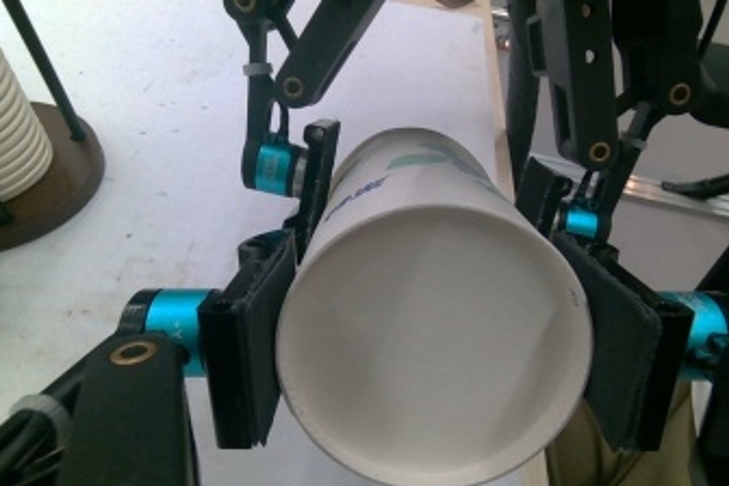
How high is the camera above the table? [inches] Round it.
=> 8
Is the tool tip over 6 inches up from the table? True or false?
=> False.
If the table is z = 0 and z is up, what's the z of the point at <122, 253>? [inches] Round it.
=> 0
